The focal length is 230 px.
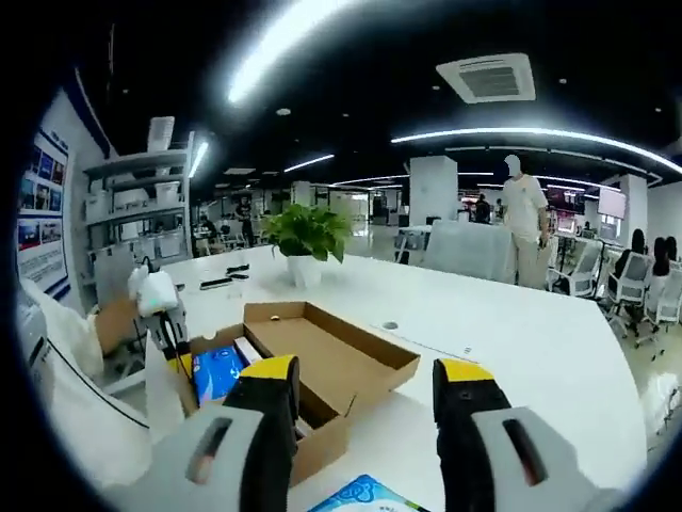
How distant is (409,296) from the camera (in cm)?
77.3

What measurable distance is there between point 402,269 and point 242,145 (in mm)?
4458

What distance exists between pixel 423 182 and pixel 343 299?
203.15 inches

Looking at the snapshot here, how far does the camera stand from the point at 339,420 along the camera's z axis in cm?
19.3

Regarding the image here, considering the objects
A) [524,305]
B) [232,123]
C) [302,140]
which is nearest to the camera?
[524,305]

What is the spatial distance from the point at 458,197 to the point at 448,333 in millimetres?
5388

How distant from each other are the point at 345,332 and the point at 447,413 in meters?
0.36

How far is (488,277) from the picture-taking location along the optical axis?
0.95 metres

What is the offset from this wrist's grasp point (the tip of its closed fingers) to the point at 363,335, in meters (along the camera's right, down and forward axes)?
(-0.002, 0.078, 0.254)

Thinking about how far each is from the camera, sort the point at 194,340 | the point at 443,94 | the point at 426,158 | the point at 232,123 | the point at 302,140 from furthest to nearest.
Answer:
the point at 426,158 → the point at 302,140 → the point at 232,123 → the point at 443,94 → the point at 194,340

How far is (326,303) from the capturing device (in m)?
0.72

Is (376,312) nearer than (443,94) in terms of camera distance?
Yes

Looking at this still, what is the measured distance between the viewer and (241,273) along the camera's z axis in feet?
3.44

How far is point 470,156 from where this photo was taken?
4.57 m

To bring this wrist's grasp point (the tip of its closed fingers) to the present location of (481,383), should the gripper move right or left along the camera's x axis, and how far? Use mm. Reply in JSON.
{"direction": "right", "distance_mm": 40}

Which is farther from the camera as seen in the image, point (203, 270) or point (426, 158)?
point (426, 158)

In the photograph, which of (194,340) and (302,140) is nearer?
(194,340)

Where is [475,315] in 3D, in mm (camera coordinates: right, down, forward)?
(351, 166, 594)

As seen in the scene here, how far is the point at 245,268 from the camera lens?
3.667 ft

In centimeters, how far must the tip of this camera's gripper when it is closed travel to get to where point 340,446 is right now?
18.8

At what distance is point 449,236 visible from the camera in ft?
3.73

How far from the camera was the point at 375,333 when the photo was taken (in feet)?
1.77

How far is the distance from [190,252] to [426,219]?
483.9 centimetres

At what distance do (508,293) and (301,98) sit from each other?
3.21 meters

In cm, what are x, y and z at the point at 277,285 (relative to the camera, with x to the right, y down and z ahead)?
(-33.4, 10.5, 88.3)

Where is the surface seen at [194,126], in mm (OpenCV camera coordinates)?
(-2704, -2201, 2455)

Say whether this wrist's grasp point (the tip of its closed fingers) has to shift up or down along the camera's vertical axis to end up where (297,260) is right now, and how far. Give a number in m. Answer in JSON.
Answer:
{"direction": "up", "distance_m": 0.052}
